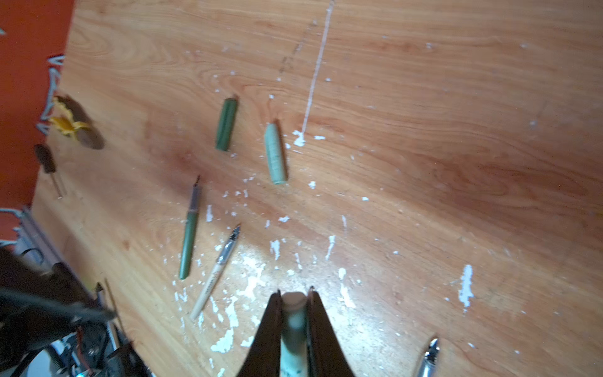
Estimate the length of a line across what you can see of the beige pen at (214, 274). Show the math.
Physical span: about 13.3 cm
Opposite edges: (192, 320), (240, 224)
Span in the image = sqrt((240 - 192)^2 + (320 - 224)^2) = 107 px
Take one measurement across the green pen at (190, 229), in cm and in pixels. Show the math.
Physical span: about 12.3 cm
Opposite edges: (183, 279), (198, 175)
Span in the image = sqrt((198 - 183)^2 + (279 - 175)^2) = 105 px
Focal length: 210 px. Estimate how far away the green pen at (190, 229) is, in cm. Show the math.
Depth = focal length * physical span / span in the image = 210 * 12.3 / 105 = 24.6 cm
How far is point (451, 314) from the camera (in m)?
0.159
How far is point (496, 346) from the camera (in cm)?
14.8
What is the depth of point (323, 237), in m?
0.201
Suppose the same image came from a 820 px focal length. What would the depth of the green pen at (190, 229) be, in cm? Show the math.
Depth = focal length * physical span / span in the image = 820 * 12.3 / 105 = 96.1 cm
